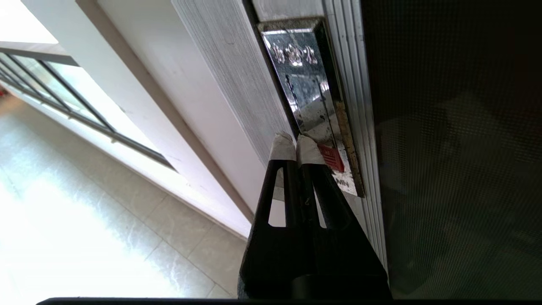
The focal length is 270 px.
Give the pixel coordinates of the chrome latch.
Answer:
(302,80)

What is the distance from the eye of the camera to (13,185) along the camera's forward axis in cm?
325.9

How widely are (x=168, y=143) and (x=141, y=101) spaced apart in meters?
0.225

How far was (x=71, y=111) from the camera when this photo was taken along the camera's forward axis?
2.679 metres

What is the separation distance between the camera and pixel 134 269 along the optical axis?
1866mm

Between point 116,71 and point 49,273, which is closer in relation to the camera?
point 116,71

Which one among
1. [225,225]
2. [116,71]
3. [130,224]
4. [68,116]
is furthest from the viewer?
[68,116]

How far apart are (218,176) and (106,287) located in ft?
4.866

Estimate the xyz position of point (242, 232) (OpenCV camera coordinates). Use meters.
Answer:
(-0.164, 0.451, 1.550)

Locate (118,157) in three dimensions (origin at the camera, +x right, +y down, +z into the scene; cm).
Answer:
(-141.8, 4.8, 254.2)

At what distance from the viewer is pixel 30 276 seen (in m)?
2.159

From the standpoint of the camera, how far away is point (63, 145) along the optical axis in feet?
11.036

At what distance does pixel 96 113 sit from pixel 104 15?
1528 millimetres

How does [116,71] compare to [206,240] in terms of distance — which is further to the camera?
[206,240]

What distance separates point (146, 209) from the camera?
2.211m

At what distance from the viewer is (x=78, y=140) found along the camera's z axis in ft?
10.888

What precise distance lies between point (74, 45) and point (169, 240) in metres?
1.465

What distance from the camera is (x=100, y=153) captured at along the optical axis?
118.91 inches
